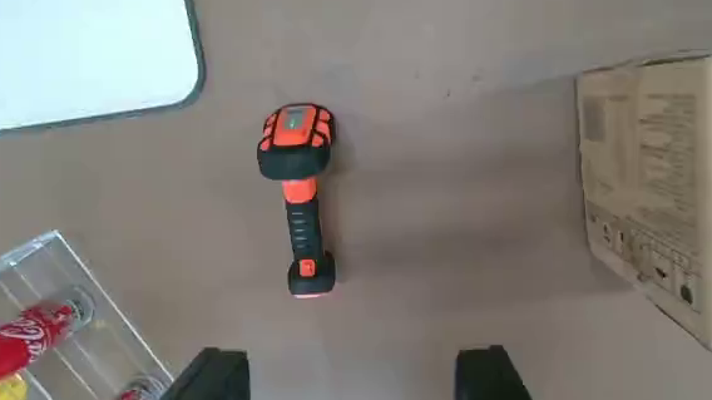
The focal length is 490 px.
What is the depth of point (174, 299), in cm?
58.4
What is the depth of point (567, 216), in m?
0.550
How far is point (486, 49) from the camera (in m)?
0.512
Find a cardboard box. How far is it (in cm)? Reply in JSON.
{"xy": [681, 131], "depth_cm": 33.0}
